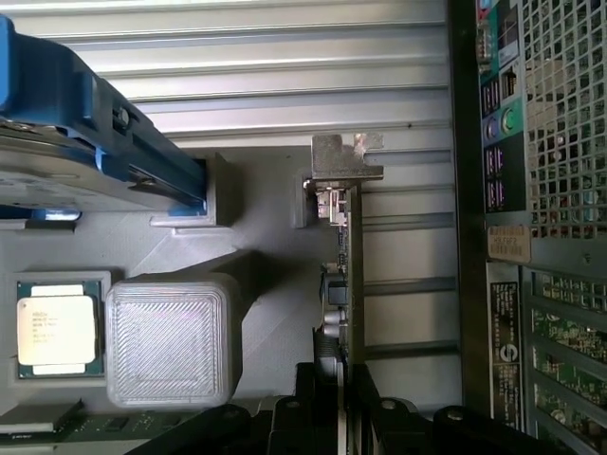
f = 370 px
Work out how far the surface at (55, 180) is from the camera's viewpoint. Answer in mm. 119 mm.
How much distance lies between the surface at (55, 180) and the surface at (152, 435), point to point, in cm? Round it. 14 cm.
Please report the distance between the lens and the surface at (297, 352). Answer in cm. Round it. 22 cm.
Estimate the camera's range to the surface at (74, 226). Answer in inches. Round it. 9 in.
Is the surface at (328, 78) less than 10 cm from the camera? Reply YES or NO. NO.
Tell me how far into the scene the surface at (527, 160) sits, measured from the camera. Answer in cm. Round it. 17 cm.
